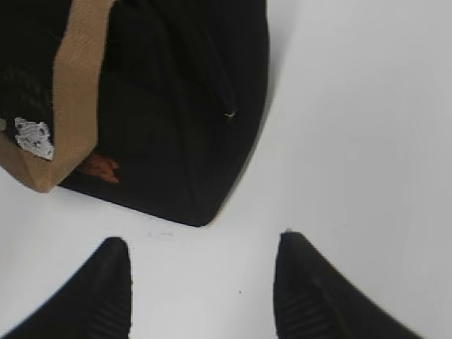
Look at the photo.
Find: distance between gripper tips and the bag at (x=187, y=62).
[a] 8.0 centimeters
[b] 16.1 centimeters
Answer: [b] 16.1 centimeters
